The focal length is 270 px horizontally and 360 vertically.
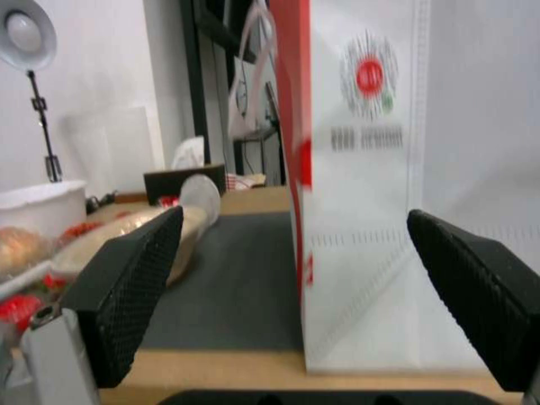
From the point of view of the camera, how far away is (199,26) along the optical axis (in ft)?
2.95

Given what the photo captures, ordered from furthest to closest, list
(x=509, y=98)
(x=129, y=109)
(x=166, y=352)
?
(x=129, y=109) > (x=166, y=352) > (x=509, y=98)

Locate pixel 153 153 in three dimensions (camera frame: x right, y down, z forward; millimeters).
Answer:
(-377, -126, 871)

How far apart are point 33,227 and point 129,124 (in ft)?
1.32

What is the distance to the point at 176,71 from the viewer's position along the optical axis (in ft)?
3.18

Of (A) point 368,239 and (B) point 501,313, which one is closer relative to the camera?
(B) point 501,313

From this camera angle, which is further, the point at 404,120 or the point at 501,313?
the point at 404,120

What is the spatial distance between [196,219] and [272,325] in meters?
0.20

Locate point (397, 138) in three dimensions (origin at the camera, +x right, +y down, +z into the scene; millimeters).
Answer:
(89, -36, 190)

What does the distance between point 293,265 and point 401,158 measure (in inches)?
9.54

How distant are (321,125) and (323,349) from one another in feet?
0.44

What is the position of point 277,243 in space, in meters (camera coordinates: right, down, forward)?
(0.010, 0.050, 0.485)

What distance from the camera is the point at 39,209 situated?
0.53m

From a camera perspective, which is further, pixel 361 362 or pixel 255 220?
pixel 255 220

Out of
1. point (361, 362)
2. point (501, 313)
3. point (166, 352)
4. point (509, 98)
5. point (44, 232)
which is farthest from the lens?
point (44, 232)

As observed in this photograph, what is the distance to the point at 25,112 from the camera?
93.2 cm

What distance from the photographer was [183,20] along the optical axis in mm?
925

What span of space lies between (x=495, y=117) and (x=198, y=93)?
929 mm

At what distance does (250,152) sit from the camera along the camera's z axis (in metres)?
1.83

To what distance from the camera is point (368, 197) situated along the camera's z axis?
0.20 m

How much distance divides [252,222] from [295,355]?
354 mm

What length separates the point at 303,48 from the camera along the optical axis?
0.18 metres

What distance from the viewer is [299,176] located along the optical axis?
0.666 ft
